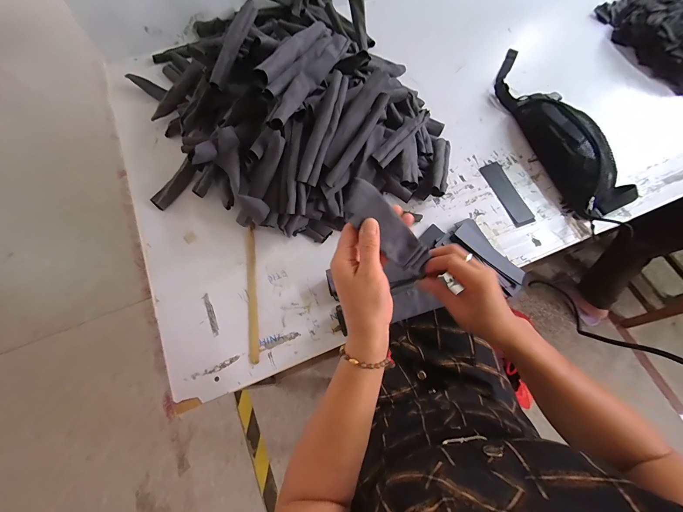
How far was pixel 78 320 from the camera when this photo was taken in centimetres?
129.9

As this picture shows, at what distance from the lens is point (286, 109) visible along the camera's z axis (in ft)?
1.557

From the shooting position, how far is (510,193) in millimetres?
659

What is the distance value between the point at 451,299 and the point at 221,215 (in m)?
0.473

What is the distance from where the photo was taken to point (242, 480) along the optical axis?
3.602 feet

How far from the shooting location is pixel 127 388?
3.952 ft

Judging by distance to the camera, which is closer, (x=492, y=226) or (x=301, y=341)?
(x=301, y=341)

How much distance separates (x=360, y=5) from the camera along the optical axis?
59.1cm

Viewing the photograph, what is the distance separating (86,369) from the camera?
4.008 ft

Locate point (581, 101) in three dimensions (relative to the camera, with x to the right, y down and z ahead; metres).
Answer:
(0.748, -0.482, 0.945)

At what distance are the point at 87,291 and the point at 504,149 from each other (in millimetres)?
1663

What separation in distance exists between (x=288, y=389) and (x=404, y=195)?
3.053ft

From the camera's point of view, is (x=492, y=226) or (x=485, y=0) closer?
(x=492, y=226)

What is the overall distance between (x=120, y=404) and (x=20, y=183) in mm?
1291

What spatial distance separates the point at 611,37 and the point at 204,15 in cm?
111.4

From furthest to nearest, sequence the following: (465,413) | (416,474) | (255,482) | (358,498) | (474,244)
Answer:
(255,482) → (474,244) → (465,413) → (358,498) → (416,474)

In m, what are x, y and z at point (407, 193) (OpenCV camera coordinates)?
(0.131, -0.124, 0.596)

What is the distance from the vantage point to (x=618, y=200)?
64.5 cm

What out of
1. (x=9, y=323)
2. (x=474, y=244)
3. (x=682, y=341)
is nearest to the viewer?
(x=474, y=244)

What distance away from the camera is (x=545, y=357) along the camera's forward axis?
360mm

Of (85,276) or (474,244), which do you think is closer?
(474,244)

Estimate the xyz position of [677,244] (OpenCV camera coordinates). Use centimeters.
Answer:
(113.7, -4.1, 102.6)

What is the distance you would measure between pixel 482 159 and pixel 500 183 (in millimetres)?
75
